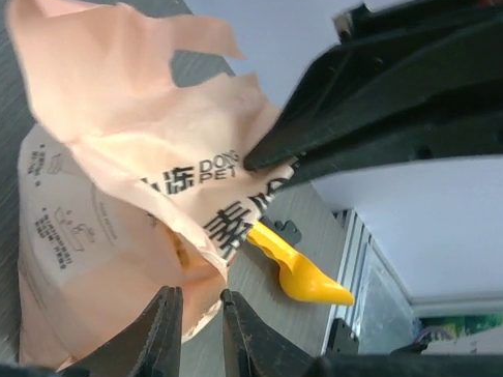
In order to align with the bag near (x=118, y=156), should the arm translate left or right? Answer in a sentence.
With respect to the fingers, the bag near (x=118, y=156) is located on the left.
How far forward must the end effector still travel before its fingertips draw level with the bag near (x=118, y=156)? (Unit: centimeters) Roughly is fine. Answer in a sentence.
To be level with the bag near (x=118, y=156), the gripper must still advance 6 centimeters.
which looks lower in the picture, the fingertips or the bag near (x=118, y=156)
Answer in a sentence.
In the picture, the fingertips appear lower than the bag near (x=118, y=156).
